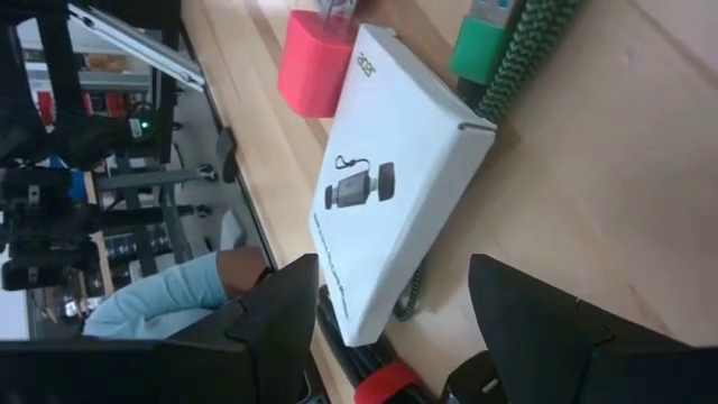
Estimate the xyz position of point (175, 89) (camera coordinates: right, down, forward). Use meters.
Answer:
(-0.262, -0.164, 0.513)

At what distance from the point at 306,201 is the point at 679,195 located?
7.81 inches

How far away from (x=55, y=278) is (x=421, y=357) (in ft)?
1.851

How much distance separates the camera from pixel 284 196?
10.96 inches

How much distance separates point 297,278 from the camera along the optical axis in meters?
0.085

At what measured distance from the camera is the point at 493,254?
137 millimetres

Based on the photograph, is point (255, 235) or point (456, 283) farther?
point (255, 235)

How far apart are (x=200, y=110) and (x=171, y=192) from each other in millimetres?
3436

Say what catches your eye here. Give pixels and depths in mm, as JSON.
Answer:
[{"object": "green-tipped plug", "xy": [481, 44], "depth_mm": 107}]

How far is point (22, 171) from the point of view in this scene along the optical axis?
1.434ft

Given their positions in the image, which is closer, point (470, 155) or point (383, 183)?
point (470, 155)

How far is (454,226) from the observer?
150 millimetres

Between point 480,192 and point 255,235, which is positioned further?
point 255,235

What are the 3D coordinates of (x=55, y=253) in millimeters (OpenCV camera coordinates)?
(-413, 66, 487)

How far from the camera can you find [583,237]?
0.110m

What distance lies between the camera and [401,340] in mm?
191

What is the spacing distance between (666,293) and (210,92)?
0.403 meters

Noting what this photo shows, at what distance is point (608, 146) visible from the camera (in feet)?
0.331
